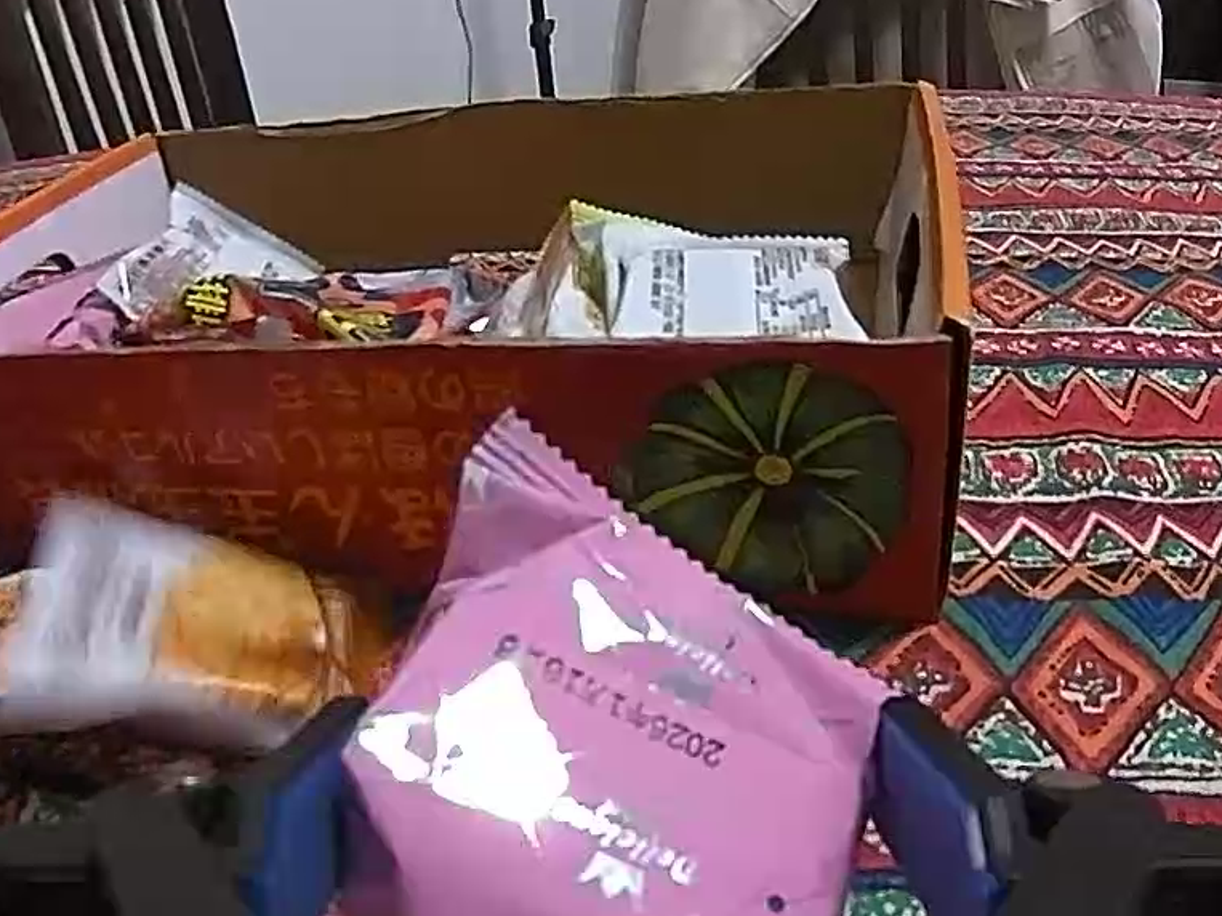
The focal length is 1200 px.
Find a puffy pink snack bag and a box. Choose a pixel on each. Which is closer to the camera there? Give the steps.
Puffy pink snack bag: at (609, 777), depth ≈ 12.2 cm
Box: at (804, 466), depth ≈ 24.3 cm
Depths: 12.2 < 24.3
Closer: puffy pink snack bag
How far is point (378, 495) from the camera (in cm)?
26.9
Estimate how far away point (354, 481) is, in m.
0.27
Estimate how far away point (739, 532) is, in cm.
25.6
